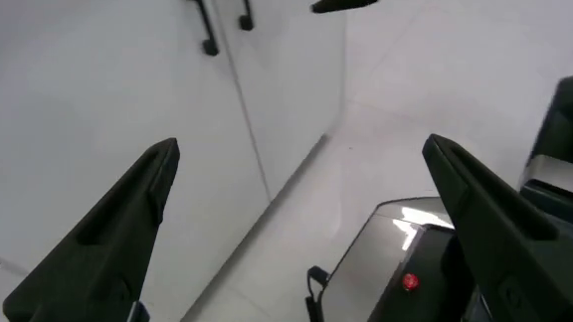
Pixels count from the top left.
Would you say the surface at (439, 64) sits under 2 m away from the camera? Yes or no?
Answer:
yes
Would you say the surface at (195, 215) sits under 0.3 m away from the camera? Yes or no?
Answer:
no
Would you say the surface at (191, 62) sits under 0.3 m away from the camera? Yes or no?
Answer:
no
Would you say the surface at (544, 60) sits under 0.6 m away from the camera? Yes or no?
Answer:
no
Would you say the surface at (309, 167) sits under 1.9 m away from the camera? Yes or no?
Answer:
yes
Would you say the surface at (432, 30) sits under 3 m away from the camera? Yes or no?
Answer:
yes
